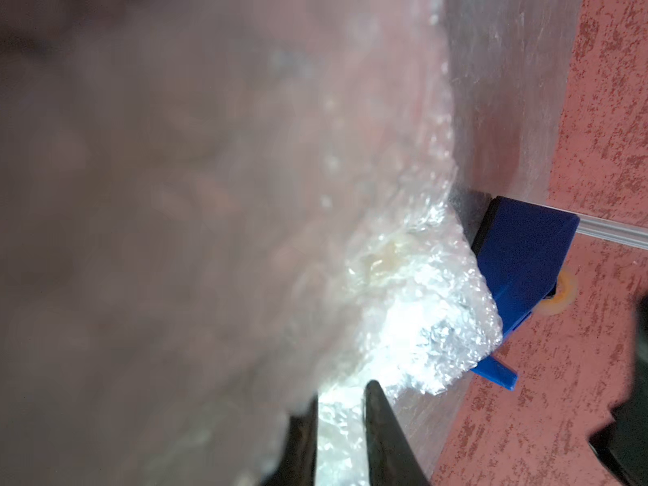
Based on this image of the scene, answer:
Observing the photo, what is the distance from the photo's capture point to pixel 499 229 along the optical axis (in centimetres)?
23.9

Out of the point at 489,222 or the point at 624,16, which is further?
the point at 624,16

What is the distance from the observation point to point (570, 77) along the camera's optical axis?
36.8 cm

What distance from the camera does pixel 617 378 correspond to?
533mm

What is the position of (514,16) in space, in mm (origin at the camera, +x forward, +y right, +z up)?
(155, 115, 128)

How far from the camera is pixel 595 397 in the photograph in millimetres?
541

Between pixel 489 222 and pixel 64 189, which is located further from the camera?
pixel 489 222

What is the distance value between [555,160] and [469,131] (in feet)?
1.749

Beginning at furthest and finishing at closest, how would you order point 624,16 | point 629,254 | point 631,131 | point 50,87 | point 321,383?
point 629,254 → point 631,131 → point 624,16 → point 321,383 → point 50,87

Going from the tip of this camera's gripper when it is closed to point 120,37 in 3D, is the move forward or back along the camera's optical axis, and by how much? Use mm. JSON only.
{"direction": "back", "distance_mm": 50}

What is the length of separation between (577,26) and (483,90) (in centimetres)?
30.3

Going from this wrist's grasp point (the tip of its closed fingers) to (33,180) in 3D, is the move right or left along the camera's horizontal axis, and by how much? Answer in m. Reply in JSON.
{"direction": "left", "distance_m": 0.050}

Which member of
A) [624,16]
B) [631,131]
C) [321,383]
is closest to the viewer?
[321,383]

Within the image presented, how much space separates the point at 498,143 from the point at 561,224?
82 mm

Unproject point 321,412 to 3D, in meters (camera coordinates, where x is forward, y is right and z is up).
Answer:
(0.119, -0.001, -0.069)

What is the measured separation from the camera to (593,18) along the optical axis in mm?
297

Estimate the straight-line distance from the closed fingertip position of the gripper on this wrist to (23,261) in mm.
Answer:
87

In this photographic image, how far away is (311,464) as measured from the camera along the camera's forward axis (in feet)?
0.219

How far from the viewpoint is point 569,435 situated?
54.6cm

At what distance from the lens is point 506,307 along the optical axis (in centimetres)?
22.2

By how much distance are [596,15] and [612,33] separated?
0.096ft

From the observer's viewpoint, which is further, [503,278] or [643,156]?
[643,156]

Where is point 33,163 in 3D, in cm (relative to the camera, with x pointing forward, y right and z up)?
(4.3, -4.3, 1.1)

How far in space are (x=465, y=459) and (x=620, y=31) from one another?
791 mm

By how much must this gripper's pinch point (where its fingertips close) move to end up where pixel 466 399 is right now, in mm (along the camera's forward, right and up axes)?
(569, 354, -319)

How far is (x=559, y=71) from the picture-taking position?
297 millimetres

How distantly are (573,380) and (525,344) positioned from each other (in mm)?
104
